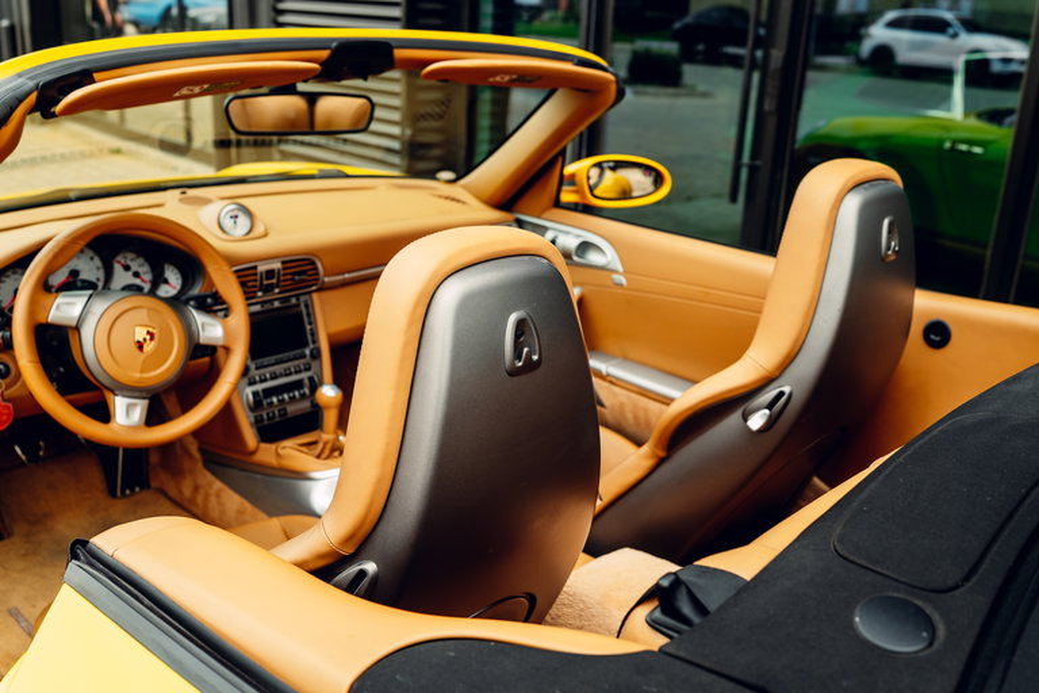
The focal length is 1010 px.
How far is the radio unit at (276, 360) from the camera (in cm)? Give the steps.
Opposite edges: (274, 300), (286, 438)
Actual size ~ 27.8 cm
Apparent size = sqrt((286 - 274)**2 + (438 - 300)**2) = 139 px
Distance = focal length * actual size / apparent size = 1010 * 27.8 / 139 = 202.0 cm
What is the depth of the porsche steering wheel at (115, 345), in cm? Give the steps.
Opposite edges: (10, 330), (250, 330)
Actual size ~ 38.2 cm
Apparent size = 250 - 10 = 240 px
Distance = focal length * actual size / apparent size = 1010 * 38.2 / 240 = 160.8 cm
